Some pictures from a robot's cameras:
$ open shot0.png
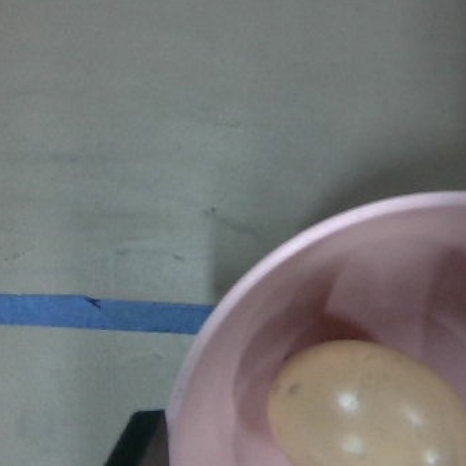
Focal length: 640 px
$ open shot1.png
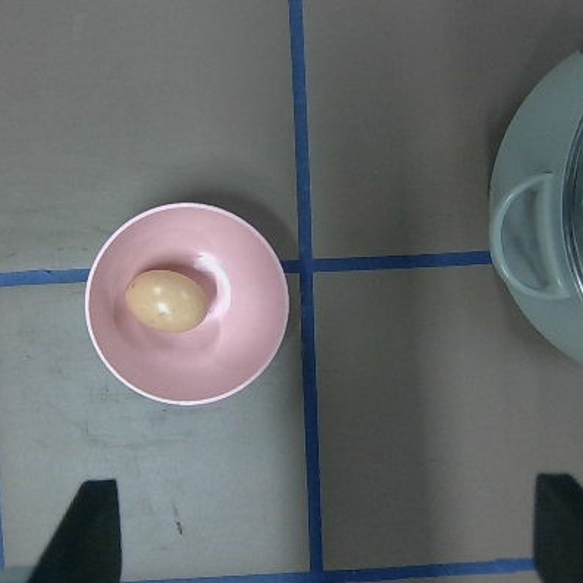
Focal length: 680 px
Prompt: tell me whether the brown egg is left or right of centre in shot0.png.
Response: right

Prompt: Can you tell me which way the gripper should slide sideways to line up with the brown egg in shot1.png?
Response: left

